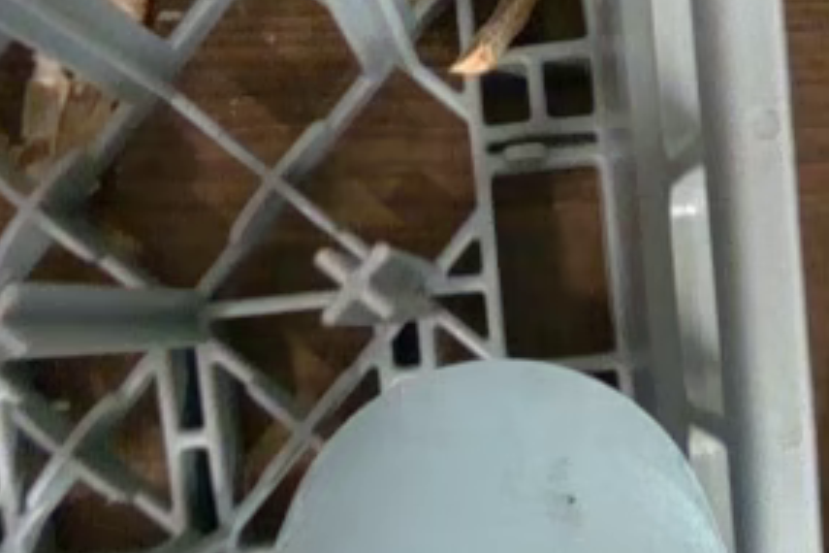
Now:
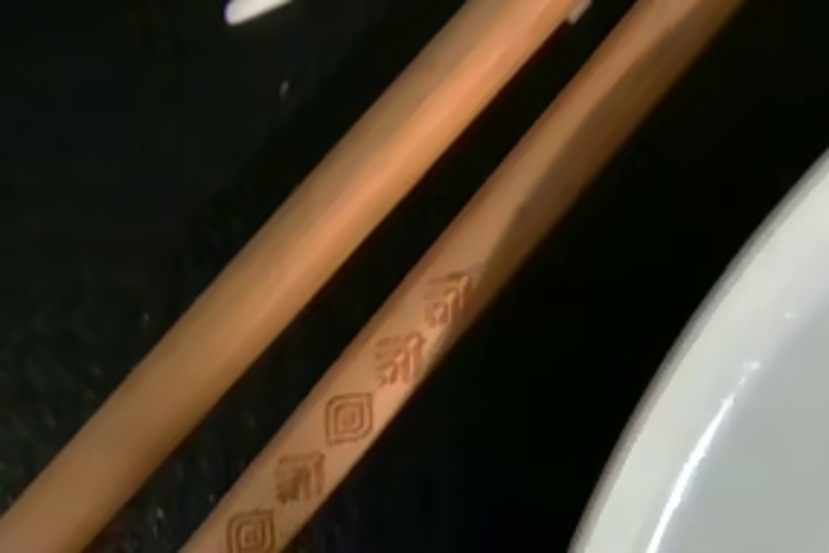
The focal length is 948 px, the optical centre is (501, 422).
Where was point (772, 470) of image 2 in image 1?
out of view
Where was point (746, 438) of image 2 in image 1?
out of view
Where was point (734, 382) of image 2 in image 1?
out of view
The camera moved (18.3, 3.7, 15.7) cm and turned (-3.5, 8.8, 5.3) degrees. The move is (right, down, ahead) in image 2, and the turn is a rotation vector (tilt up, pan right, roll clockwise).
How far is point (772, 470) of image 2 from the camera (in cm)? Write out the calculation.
Same point in image 1: out of view, so can't triangulate
Estimated depth: about 10.1 cm
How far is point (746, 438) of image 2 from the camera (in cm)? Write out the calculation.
Same point in image 1: out of view, so can't triangulate
Estimated depth: about 9.9 cm
